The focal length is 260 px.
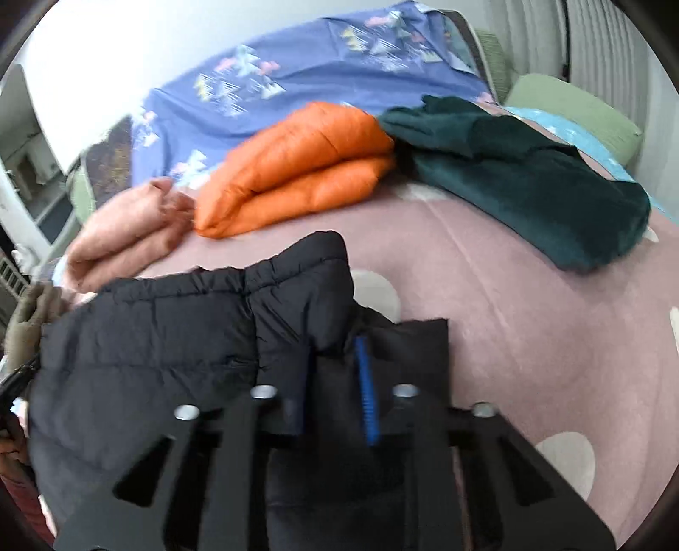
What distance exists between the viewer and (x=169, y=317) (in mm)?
176

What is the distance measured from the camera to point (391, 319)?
16.3 cm

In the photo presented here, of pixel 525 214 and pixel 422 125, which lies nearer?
pixel 525 214

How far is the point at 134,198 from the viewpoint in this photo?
0.990ft

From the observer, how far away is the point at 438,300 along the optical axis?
6.43 inches

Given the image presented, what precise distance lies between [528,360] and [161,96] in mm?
1274

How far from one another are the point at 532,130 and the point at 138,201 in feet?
1.72

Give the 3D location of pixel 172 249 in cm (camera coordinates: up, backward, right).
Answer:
(3.7, -31.1, -22.9)

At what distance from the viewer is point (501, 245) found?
17.8 cm

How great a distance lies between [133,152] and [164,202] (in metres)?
0.87

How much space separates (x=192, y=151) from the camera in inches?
31.03

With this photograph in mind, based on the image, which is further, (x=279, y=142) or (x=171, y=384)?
(x=279, y=142)

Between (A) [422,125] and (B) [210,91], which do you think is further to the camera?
(B) [210,91]

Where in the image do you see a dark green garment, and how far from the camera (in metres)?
(531, 178), 0.172 metres

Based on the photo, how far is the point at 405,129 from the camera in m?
0.28

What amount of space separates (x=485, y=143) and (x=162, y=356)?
0.35m

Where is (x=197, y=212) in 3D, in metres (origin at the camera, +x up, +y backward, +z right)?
(0.077, -0.274, -0.166)

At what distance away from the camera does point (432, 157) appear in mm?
269
